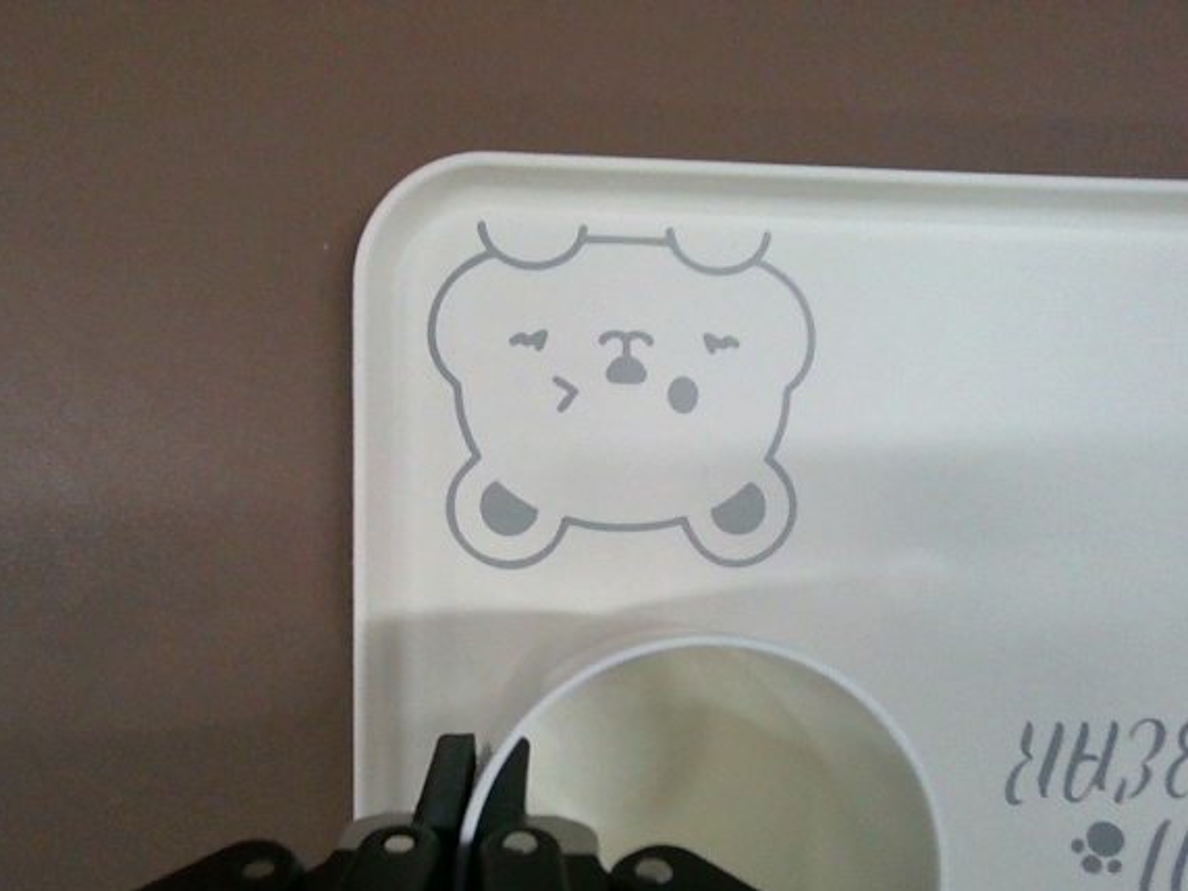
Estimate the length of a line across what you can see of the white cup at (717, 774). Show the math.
Real span ≈ 8.3 cm
Endpoints: (515, 714), (941, 841)
Apparent span = √((941 - 515)² + (841 - 714)²) = 445 px
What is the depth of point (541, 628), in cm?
21.4
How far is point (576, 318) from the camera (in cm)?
21.3
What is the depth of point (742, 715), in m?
0.196
